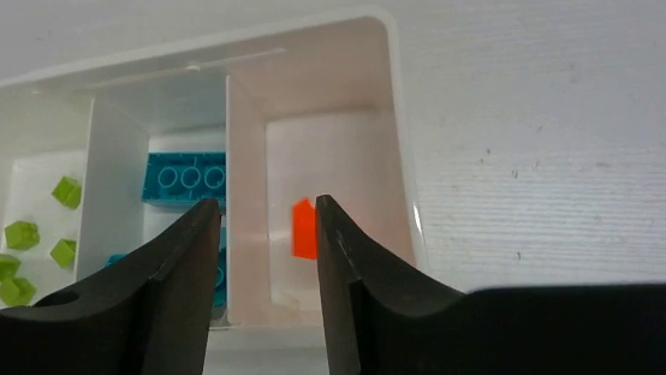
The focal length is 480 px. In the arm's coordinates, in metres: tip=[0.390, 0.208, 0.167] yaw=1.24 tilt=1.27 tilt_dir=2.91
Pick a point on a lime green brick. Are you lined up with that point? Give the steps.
Lime green brick: at (63, 253)
Spot straight below the gripper: (348, 264)
Offset right in the image ≈ -0.184 m
Offset up in the image ≈ 0.013 m
Image right, in the arm's axes = (cos(yaw), sin(yaw)) = (cos(1.24), sin(1.24)) = (0.325, 0.946)
Image up, in the arm's axes = (-sin(yaw), cos(yaw)) = (-0.946, 0.325)
Move = offset right × image right + offset up × image up = -0.184 × (0.325, 0.946) + 0.013 × (-0.946, 0.325) = (-0.072, -0.170) m
Goal = tip + move = (0.390, 0.208) + (-0.072, -0.170) = (0.318, 0.038) m
Length of the move = √((-0.072)² + (-0.170)²) = 0.185 m
Lined up (within 0.02 m)? 0.185 ≥ 0.02, so no
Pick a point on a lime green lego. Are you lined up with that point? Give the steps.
Lime green lego: at (15, 291)
Spot straight below the gripper: (348, 264)
Offset right in the image ≈ -0.223 m
Offset up in the image ≈ -0.010 m
Image right, in the arm's axes = (cos(yaw), sin(yaw)) = (cos(1.24), sin(1.24)) = (0.325, 0.946)
Image up, in the arm's axes = (-sin(yaw), cos(yaw)) = (-0.946, 0.325)
Move = offset right × image right + offset up × image up = -0.223 × (0.325, 0.946) + (-0.010) × (-0.946, 0.325) = (-0.063, -0.214) m
Goal = tip + move = (0.390, 0.208) + (-0.063, -0.214) = (0.327, -0.006) m
Length of the move = √((-0.063)² + (-0.214)²) = 0.223 m
Lined up (within 0.02 m)? 0.223 ≥ 0.02, so no
